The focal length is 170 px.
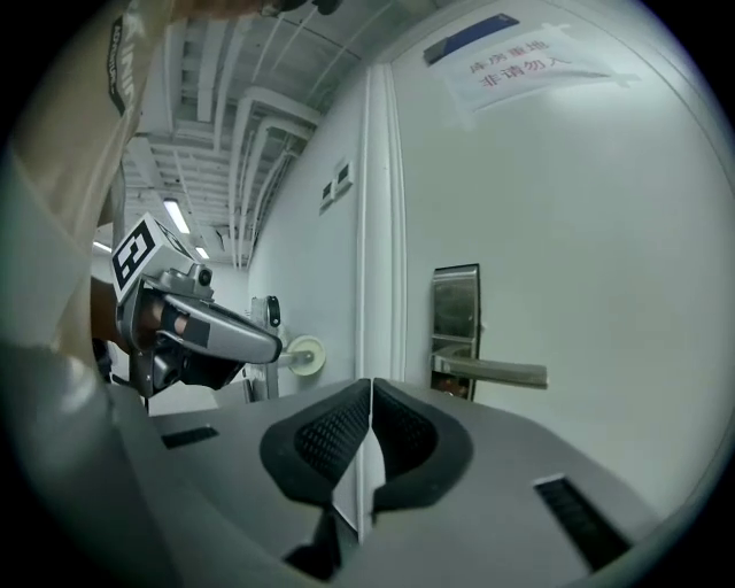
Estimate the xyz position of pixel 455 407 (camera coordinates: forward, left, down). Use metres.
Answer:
(0.062, -0.037, 0.049)

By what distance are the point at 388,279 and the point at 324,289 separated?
29.5cm

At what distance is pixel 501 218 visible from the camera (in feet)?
0.624

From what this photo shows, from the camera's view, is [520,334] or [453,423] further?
[520,334]

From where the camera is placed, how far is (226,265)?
181.40 inches

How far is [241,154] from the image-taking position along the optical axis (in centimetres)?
107.3

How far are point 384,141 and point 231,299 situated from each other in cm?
624.6

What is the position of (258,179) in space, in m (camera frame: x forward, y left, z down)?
(1.643, 1.319, -1.361)

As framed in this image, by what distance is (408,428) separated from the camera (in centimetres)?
6.5

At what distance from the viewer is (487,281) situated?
20.6 centimetres

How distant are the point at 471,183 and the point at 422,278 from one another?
175 mm

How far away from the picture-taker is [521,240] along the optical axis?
171mm

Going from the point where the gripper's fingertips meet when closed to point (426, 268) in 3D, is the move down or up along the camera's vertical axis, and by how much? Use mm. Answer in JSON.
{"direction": "up", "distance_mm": 96}

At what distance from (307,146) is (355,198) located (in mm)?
1054

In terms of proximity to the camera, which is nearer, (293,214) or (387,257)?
(387,257)

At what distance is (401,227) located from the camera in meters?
0.324

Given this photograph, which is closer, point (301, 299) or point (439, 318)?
point (439, 318)

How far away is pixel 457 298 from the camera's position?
23.1cm

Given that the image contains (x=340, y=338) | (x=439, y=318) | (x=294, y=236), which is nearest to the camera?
(x=439, y=318)

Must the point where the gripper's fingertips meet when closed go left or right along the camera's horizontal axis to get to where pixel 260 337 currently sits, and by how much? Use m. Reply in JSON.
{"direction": "left", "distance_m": 0.082}

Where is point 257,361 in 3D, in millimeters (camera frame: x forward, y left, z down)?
(123, 92, 56)

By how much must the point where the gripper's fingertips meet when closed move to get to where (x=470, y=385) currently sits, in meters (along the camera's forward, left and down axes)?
(0.097, -0.146, 0.074)

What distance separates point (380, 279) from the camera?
1.122 ft

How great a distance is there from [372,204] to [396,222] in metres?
0.078

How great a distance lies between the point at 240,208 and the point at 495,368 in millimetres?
2944

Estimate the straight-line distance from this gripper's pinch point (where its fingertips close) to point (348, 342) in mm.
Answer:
346

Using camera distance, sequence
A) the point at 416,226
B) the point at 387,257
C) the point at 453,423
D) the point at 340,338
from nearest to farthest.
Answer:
the point at 453,423, the point at 416,226, the point at 387,257, the point at 340,338
